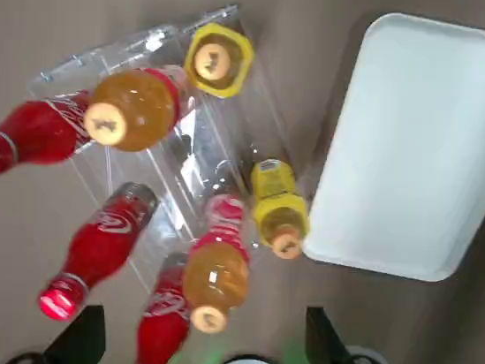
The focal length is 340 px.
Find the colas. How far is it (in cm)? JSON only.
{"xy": [92, 253], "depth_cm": 28.3}
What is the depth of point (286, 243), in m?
0.342
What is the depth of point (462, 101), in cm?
47.9
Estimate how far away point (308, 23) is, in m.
0.458
